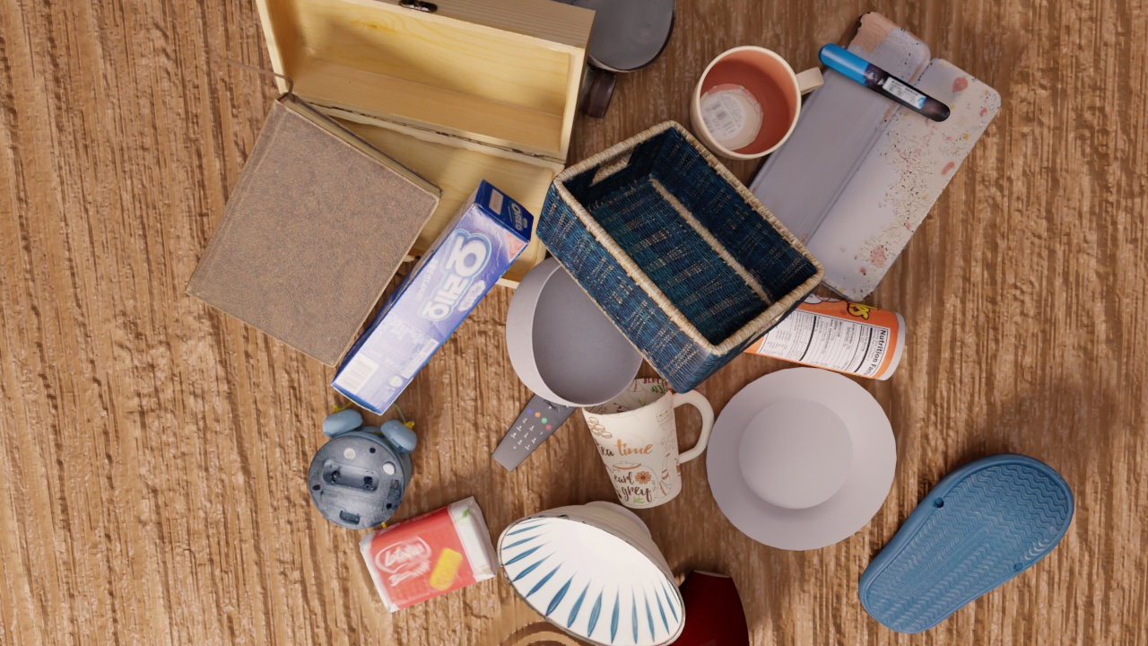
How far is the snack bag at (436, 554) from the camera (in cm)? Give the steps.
Opposite edges: (370, 576), (489, 534)
Physical size across the line of sight ≈ 12.0 cm
Size in pixels = √((489 − 370)² + (576 − 534)²) = 126 px
Focal length ≈ 820 px
Distance = focal length × physical size / size in pixels = 820 × 12.0 / 126 = 78.1 cm
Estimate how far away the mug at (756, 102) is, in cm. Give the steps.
Opposite edges: (778, 54), (715, 154)
Physical size across the line of sight ≈ 9.8 cm
Size in pixels = √((778 − 715)² + (154 − 54)²) = 118 px
Distance = focal length × physical size / size in pixels = 820 × 9.8 / 118 = 68.1 cm
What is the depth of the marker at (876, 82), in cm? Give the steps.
Opposite edges: (819, 49), (948, 116)
Physical size across the line of sight ≈ 12.2 cm
Size in pixels = √((948 − 819)² + (116 − 49)²) = 145 px
Distance = focal length × physical size / size in pixels = 820 × 12.2 / 145 = 69.0 cm
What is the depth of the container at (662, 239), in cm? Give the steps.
Opposite edges: (591, 156), (758, 339)
Physical size across the line of sight ≈ 19.8 cm
Size in pixels = √((758 − 591)² + (339 − 156)²) = 248 px
Distance = focal length × physical size / size in pixels = 820 × 19.8 / 248 = 65.5 cm
